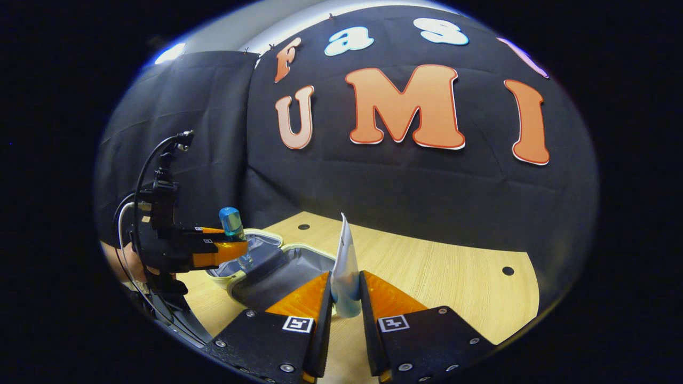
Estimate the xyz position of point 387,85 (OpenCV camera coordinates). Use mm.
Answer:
(138, -405, 376)

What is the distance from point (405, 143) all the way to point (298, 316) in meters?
0.517

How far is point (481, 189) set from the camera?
0.393 metres

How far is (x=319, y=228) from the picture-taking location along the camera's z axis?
74.2cm

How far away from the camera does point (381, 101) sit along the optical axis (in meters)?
0.416

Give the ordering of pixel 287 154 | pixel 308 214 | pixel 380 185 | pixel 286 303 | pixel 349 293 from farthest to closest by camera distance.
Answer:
pixel 308 214
pixel 287 154
pixel 380 185
pixel 349 293
pixel 286 303

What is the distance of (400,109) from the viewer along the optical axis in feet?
1.321

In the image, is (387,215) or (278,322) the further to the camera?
(387,215)

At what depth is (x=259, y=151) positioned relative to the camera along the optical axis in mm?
815

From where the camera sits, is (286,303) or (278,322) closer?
(278,322)

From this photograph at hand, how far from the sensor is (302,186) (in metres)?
0.768

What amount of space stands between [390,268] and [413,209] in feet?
0.755

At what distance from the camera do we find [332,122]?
21.35 inches

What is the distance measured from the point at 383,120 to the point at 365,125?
64 millimetres

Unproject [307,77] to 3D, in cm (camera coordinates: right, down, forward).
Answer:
(-12.3, -56.8, 48.6)

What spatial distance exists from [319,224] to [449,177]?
1.820 ft

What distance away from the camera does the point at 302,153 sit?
0.680 metres
